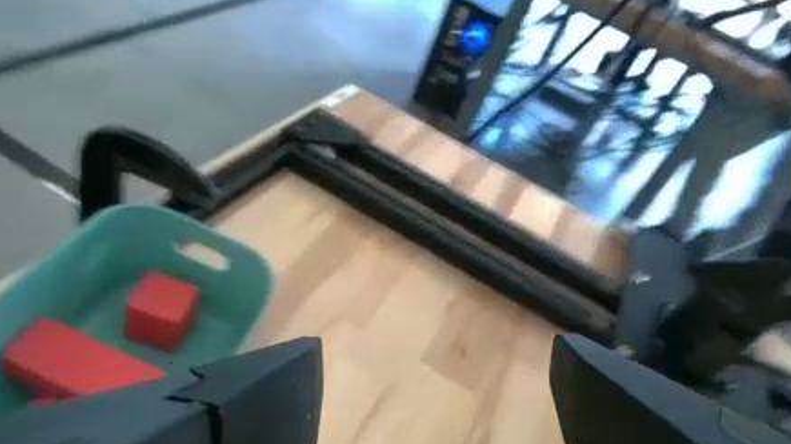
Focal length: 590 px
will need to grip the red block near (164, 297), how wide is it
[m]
Best guess: 0.036 metres.
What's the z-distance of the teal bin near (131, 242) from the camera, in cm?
33.7 centimetres or so.
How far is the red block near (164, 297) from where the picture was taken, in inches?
Roughly 13.0 inches.
